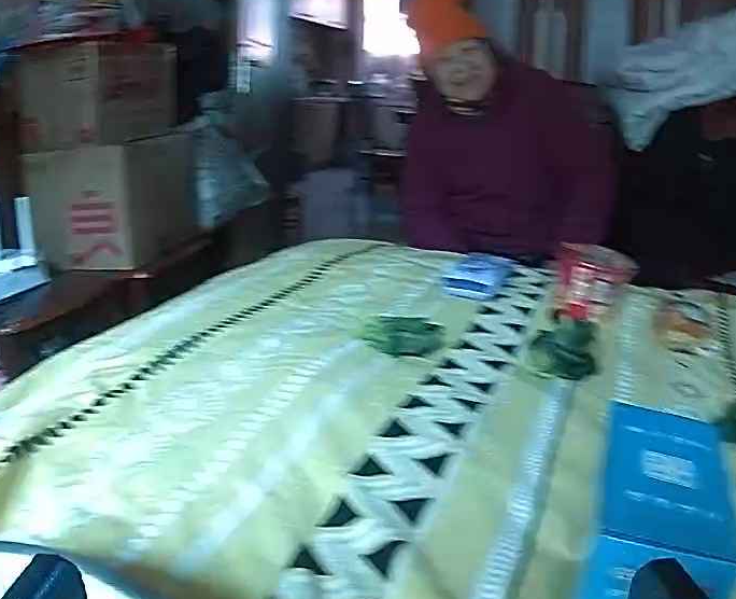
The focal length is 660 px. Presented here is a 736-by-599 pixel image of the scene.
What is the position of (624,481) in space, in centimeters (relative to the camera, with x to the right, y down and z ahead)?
(14.7, 10.0, 34.7)

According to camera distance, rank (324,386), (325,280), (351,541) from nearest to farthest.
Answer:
(351,541)
(324,386)
(325,280)

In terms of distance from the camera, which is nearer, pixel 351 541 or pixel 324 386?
pixel 351 541

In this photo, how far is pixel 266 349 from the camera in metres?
0.84

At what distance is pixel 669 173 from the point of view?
4.876ft

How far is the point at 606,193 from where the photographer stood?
140.2 cm

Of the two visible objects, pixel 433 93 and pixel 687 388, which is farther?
pixel 433 93

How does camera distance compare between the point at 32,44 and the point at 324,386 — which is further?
the point at 32,44

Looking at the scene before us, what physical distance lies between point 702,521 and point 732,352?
30.91 inches

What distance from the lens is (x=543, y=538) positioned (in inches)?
20.08

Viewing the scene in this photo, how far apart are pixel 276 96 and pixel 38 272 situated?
60.81 inches

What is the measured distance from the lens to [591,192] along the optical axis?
1.41 meters

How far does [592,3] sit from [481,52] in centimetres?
79.1

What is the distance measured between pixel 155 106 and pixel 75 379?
1246 mm

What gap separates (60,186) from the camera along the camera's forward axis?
154.4 centimetres

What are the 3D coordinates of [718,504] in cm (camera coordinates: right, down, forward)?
(20.0, 11.1, 32.5)

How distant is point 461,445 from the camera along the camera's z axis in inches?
25.29

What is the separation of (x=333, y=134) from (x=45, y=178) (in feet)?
13.10

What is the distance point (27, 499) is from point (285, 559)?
0.779ft

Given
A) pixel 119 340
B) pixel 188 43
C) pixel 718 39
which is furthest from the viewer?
pixel 188 43

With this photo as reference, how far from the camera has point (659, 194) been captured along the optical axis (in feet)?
4.96

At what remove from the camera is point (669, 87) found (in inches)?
57.86

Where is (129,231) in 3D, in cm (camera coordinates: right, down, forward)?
(-58.6, -17.8, 156.2)
